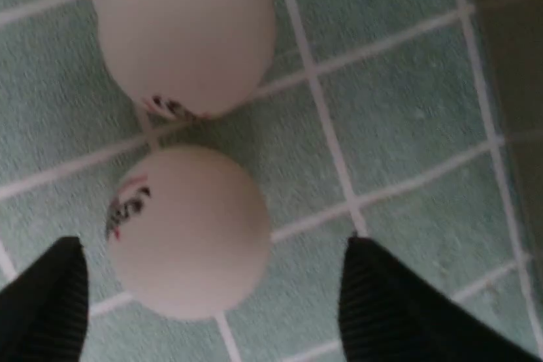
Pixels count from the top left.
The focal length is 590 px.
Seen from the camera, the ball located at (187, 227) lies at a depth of 12 cm.
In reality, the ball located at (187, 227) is 4 cm wide.
